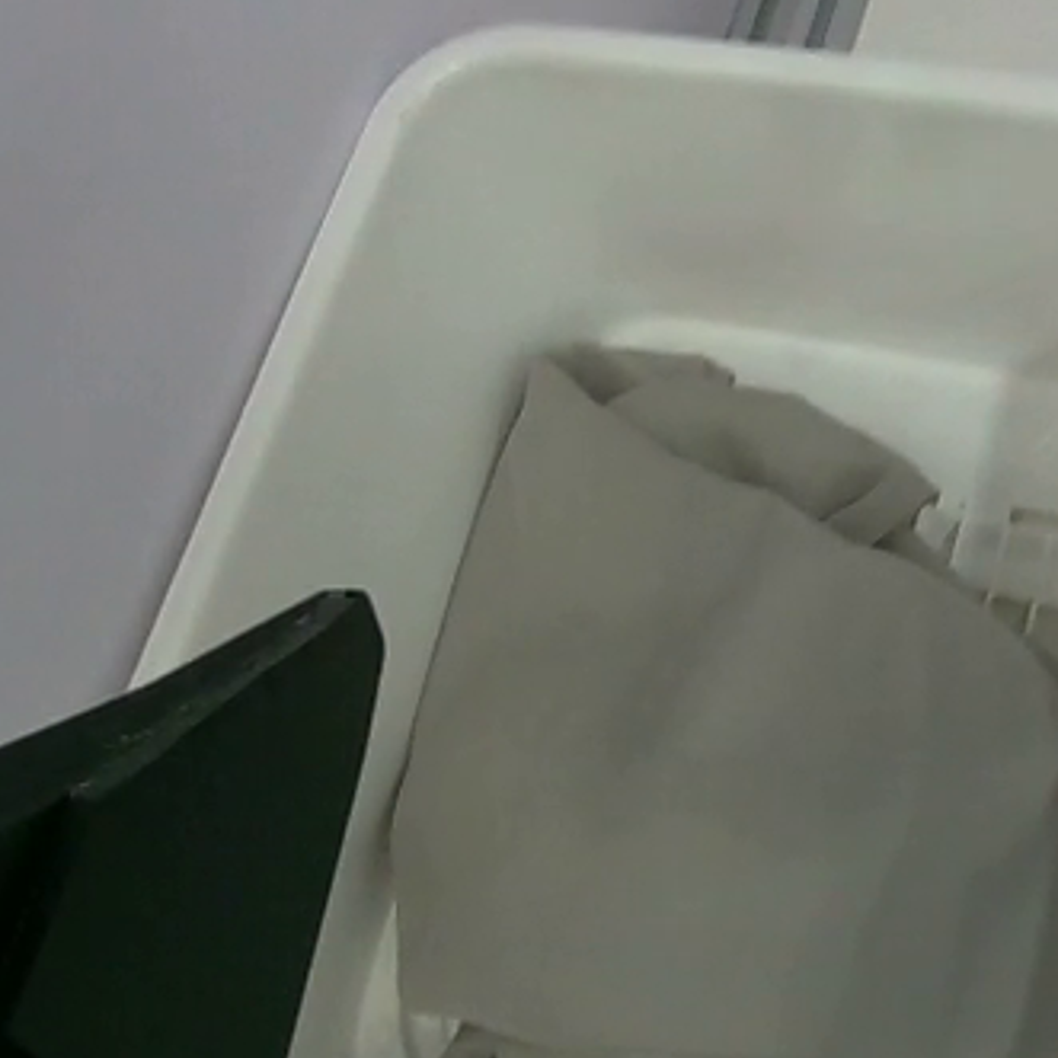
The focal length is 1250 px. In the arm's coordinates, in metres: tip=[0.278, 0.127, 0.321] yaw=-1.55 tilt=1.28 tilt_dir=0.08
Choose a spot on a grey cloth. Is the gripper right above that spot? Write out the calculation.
Grey cloth: at (762, 839)
Spot straight below the gripper: (887, 825)
Gap right in the picture ≈ -0.035 m
Gap up in the picture ≈ -0.002 m
Picture right, in the arm's axes = (cos(yaw), sin(yaw)) = (cos(-1.55), sin(-1.55)) = (0.021, -1.000)
Picture up, in the arm's axes = (-sin(yaw), cos(yaw)) = (1.000, 0.021)
Move = gap right × picture right + gap up × picture up = -0.035 × (0.021, -1.000) + (-0.002) × (1.000, 0.021) = (-0.003, 0.035) m
Target = tip + move = (0.278, 0.127) + (-0.003, 0.035) = (0.275, 0.162) m
Length of the move = √((-0.003)² + 0.035²) = 0.035 m
Lined up (within 0.02 m)? 0.035 ≥ 0.02, so no
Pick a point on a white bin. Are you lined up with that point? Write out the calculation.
White bin: at (906, 247)
Spot straight below the gripper: (887, 825)
Gap right in the picture ≈ 0.014 m
Gap up in the picture ≈ 0.178 m
Picture right, in the arm's axes = (cos(yaw), sin(yaw)) = (cos(-1.55), sin(-1.55)) = (0.021, -1.000)
Picture up, in the arm's axes = (-sin(yaw), cos(yaw)) = (1.000, 0.021)
Move = gap right × picture right + gap up × picture up = 0.014 × (0.021, -1.000) + 0.178 × (1.000, 0.021) = (0.178, -0.010) m
Target = tip + move = (0.278, 0.127) + (0.178, -0.010) = (0.456, 0.117) m
Length of the move = √(0.178² + (-0.010)²) = 0.178 m
Lined up (within 0.02 m)? 0.178 ≥ 0.02, so no
